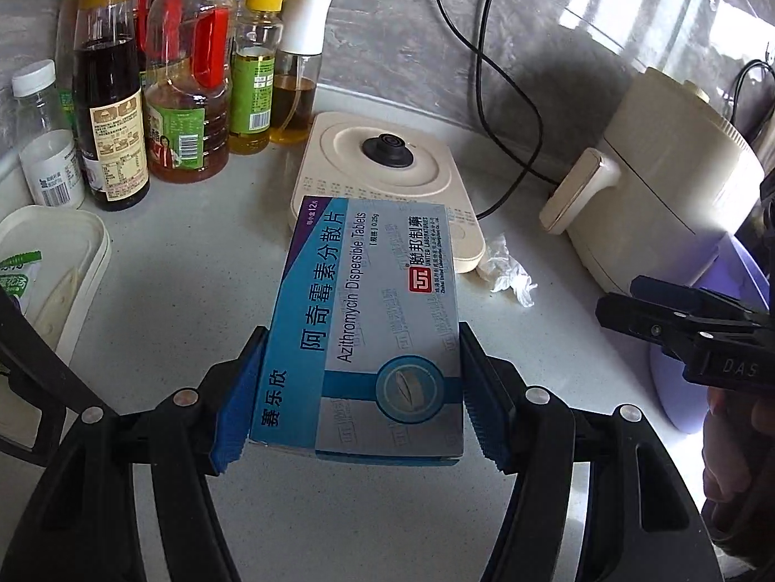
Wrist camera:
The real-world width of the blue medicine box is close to 6 cm.
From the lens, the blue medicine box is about 11 cm away.
